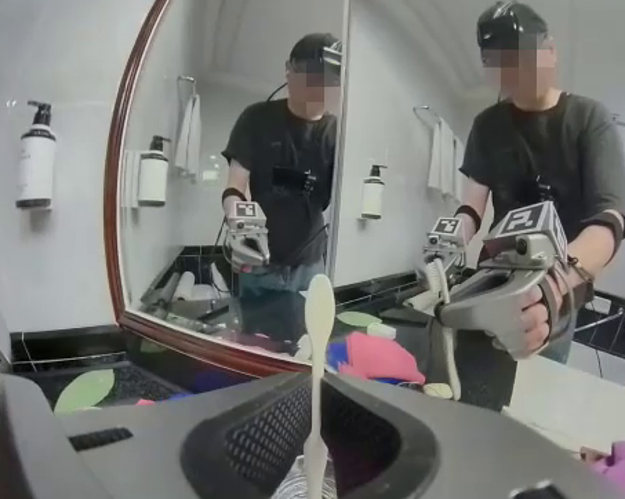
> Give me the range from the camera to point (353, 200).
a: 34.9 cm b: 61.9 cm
b
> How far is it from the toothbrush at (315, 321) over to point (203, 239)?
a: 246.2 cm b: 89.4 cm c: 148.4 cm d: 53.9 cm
c
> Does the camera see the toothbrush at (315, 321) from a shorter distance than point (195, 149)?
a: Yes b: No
a
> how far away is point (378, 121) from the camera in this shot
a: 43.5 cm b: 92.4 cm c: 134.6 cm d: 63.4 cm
d
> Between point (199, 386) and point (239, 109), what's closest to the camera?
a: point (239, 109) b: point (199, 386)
b
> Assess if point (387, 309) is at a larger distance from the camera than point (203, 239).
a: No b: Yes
a
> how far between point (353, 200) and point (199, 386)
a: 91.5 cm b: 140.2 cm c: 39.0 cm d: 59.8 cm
d
